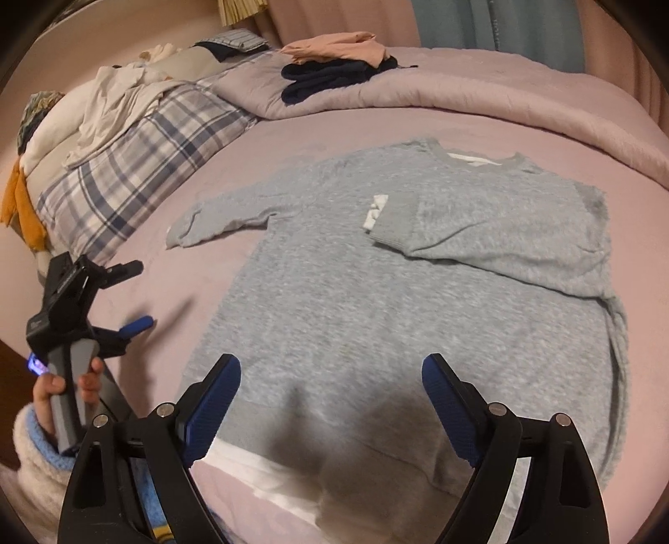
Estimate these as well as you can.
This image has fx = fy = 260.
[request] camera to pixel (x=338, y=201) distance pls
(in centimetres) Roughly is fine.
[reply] Close to 31 cm.
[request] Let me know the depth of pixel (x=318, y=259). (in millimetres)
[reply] It's about 261 mm away.
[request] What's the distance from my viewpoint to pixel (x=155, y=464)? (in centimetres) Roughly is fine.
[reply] That's 4 cm.
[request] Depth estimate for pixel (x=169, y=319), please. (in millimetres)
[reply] Somewhere near 276 mm.
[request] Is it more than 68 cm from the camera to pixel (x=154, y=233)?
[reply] no
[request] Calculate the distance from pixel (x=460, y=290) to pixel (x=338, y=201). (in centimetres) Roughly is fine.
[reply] It comes to 18 cm.
